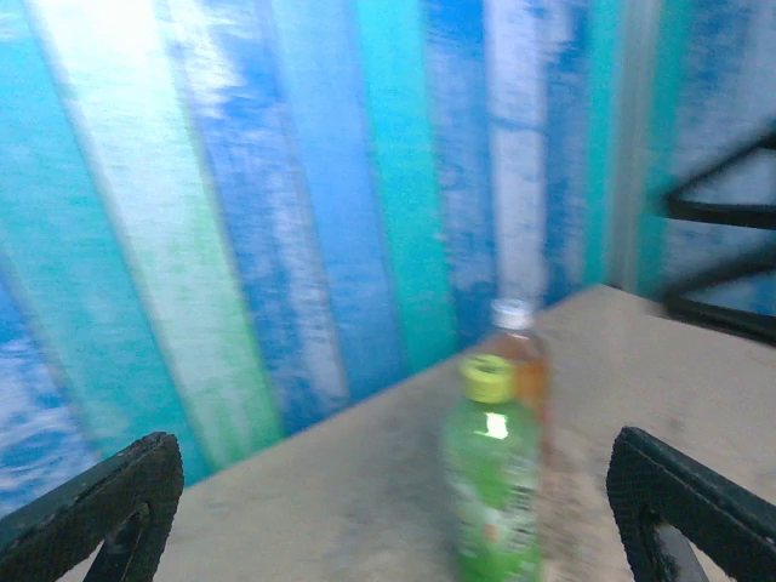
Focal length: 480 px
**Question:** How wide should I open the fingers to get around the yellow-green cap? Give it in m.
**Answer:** 0.030 m

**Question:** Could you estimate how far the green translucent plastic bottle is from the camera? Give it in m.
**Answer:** 0.300 m

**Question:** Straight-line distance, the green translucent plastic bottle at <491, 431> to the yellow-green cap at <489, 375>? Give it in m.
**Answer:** 0.037 m

